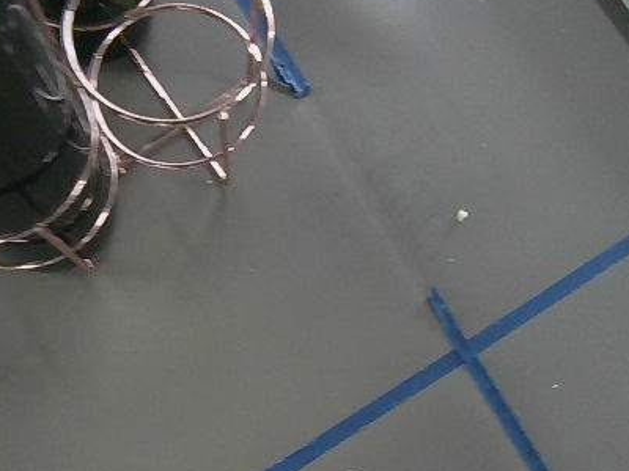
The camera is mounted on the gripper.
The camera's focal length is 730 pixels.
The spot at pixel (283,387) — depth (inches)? 15.6 in
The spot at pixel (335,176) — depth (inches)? 16.7 in
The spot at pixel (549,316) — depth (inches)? 16.6 in
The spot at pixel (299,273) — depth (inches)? 16.2 in
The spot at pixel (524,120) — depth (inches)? 17.6 in
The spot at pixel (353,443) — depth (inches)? 15.5 in
